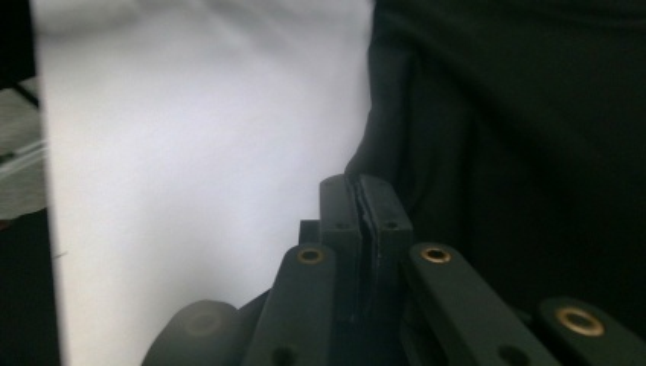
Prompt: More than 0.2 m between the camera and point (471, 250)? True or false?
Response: false

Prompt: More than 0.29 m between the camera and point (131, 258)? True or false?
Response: false

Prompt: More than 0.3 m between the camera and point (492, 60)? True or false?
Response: false

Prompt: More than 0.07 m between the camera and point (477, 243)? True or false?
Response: true

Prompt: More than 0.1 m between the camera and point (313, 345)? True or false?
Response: false

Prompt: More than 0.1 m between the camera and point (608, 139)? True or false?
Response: true

